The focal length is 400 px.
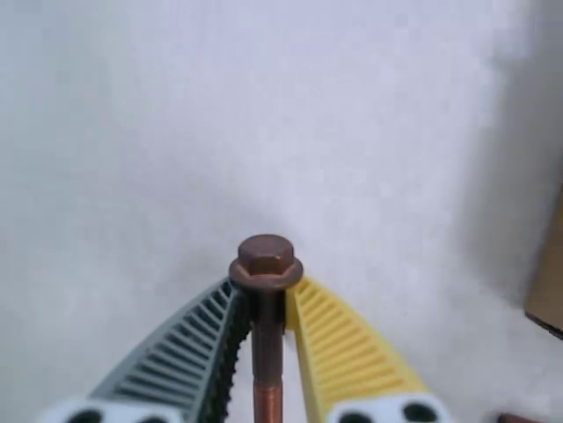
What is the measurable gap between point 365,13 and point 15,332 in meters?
0.183

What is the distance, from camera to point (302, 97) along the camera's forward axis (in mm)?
150

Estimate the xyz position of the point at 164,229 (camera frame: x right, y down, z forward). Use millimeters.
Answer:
(-46, 7, 155)

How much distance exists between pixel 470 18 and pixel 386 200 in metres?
0.073

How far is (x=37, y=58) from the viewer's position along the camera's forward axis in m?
0.152

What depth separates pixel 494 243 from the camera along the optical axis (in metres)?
0.152

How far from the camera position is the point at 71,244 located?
0.156m

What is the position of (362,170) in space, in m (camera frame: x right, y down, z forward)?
(0.031, -0.016, 0.152)

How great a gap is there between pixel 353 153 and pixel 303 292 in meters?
0.063

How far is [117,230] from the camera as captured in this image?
15.5cm

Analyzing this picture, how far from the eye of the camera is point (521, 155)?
0.150 meters

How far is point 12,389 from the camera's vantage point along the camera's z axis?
0.158 metres

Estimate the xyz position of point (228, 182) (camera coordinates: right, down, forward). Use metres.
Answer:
(-0.021, -0.011, 0.153)

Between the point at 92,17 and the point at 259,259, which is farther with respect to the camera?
the point at 92,17

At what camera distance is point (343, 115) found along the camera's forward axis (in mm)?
151

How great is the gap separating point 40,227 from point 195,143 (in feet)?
0.229

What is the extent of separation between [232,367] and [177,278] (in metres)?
0.067

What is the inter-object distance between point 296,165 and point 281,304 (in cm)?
5.9

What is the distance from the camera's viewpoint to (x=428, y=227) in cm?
15.2

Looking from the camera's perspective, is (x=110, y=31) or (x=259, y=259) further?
(x=110, y=31)

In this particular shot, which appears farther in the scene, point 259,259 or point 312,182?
point 312,182
